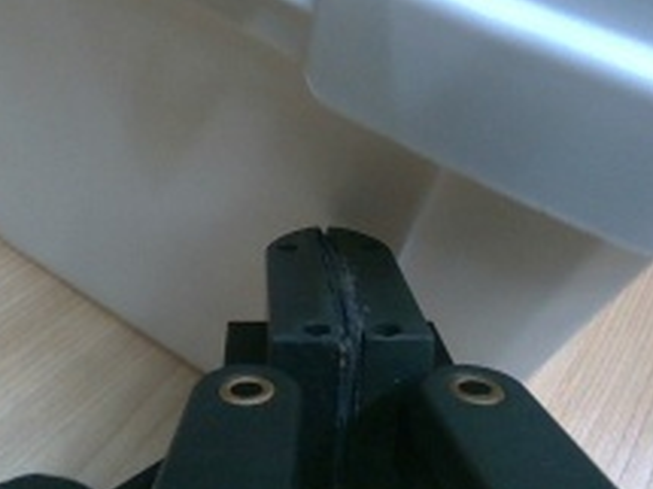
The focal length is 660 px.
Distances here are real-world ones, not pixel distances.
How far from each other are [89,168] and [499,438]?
0.361ft

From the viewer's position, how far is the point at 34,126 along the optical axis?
5.73 inches

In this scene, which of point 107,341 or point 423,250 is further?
point 107,341

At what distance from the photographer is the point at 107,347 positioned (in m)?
0.18

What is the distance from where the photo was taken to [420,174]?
3.46 inches

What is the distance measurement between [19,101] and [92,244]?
41 mm

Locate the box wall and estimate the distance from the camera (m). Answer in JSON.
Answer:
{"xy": [119, 159], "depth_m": 0.128}

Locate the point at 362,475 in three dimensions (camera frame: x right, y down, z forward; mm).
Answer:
(4, 29, 84)

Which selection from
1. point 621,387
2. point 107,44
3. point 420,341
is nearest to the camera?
point 420,341

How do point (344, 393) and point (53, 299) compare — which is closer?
point (344, 393)

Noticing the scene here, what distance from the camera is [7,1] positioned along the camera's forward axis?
109mm

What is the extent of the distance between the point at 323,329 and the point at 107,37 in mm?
56

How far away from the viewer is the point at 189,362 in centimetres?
18.0

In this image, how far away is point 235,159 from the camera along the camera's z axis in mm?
104

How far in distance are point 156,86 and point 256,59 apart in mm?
21

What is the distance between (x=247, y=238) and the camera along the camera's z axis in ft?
0.40

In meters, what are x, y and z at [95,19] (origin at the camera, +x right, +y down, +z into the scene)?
(-0.035, -0.034, 0.097)

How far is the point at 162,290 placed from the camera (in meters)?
0.16
